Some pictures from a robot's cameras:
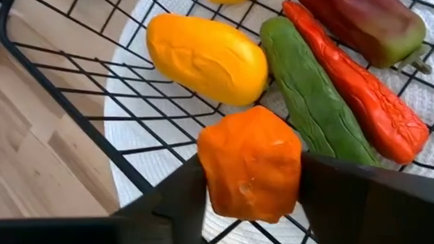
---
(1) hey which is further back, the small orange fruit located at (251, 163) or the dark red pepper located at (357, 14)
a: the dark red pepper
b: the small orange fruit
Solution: a
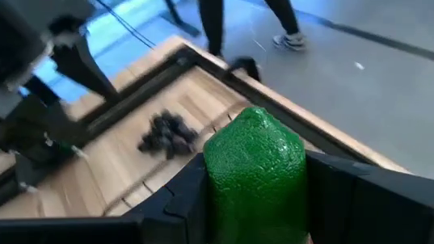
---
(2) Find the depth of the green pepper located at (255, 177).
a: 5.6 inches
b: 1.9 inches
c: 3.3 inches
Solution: c
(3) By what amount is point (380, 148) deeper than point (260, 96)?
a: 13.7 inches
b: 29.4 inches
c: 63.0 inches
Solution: b
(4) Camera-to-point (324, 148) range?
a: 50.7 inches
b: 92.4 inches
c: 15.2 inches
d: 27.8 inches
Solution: c
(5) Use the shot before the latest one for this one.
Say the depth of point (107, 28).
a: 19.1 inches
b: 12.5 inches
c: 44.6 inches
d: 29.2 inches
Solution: b
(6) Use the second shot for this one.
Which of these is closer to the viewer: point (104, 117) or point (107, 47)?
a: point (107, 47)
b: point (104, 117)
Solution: b
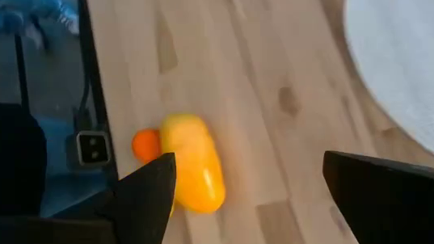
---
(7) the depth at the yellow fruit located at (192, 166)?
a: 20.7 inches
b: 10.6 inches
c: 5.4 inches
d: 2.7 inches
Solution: b
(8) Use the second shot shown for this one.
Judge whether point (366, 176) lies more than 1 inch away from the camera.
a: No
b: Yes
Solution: b
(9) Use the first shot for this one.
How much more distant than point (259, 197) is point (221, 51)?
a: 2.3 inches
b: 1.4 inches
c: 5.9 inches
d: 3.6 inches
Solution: d
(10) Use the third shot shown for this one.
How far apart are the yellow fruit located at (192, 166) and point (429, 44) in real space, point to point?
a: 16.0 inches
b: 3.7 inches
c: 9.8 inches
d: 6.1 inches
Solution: c
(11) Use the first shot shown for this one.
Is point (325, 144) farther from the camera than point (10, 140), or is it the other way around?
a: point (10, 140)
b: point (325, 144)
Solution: a
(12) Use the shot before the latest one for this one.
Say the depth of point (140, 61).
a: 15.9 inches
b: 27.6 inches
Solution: b
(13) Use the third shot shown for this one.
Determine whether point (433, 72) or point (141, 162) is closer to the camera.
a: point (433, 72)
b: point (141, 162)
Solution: a
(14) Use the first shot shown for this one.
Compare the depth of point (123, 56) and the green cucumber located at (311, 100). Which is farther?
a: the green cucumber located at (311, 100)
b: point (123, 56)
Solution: b
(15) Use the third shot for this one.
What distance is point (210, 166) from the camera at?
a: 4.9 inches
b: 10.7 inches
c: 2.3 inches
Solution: b
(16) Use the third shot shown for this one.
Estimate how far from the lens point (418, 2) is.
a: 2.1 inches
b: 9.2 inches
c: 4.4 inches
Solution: b
